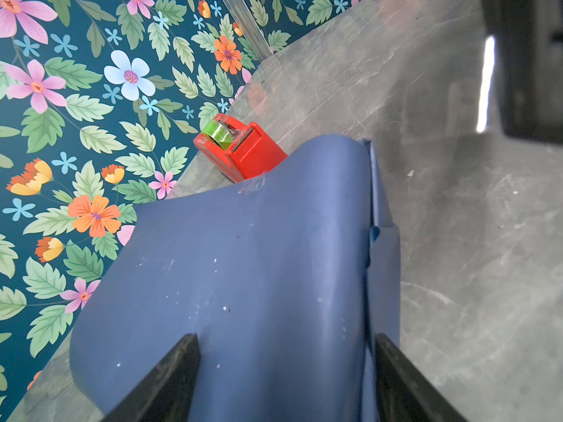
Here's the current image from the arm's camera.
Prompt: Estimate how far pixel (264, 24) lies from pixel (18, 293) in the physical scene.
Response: approx. 0.777m

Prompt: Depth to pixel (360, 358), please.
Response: approx. 0.072m

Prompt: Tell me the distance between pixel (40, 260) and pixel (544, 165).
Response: approx. 0.631m

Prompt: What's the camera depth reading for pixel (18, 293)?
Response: approx. 0.390m

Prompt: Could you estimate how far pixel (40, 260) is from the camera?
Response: approx. 0.408m

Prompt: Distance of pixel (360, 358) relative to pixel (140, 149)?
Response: approx. 0.568m

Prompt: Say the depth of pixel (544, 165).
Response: approx. 0.131m

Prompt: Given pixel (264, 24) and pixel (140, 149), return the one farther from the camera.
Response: pixel (264, 24)

